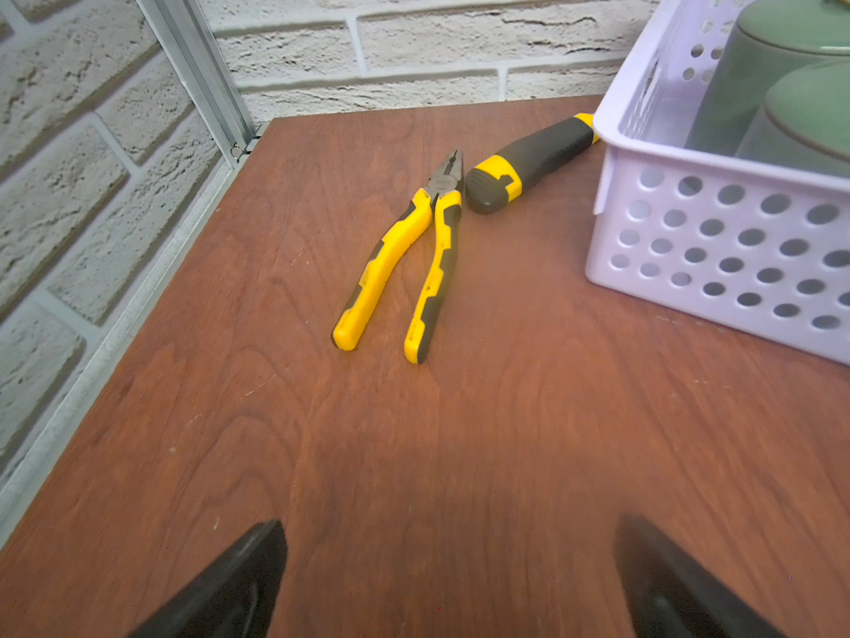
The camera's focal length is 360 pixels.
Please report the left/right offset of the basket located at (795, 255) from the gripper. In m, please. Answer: 0.138 to the right
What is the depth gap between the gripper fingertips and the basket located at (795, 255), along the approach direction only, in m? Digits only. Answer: 0.078
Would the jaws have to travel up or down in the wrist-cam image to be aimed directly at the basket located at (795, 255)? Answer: up
